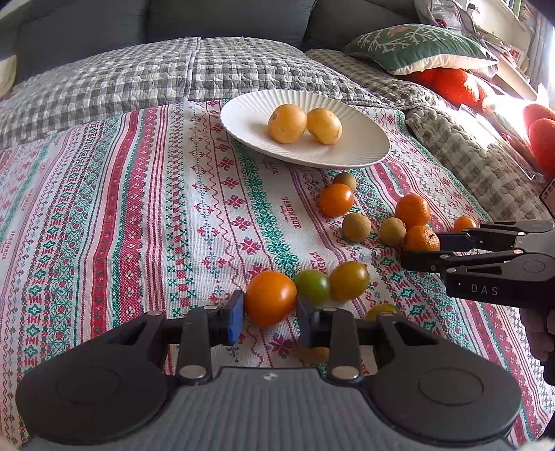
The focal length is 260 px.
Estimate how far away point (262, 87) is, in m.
0.39
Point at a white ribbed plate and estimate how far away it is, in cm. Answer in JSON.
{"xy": [363, 144], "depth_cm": 29.8}
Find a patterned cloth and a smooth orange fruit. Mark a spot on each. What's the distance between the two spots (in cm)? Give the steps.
Patterned cloth: pixel (128, 215), depth ≈ 21.0 cm
Smooth orange fruit: pixel (270, 295), depth ≈ 14.5 cm
Gap in the image plane ≈ 14.0 cm
Depth gap = 21.0 − 14.5 = 6.5 cm
Total distance = √(gap in the image plane² + depth gap²) = √(14.0² + 6.5²) = 15.4 cm
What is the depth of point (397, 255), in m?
0.22
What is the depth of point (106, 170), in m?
0.24
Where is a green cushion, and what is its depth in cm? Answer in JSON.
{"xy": [411, 47], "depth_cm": 42.3}
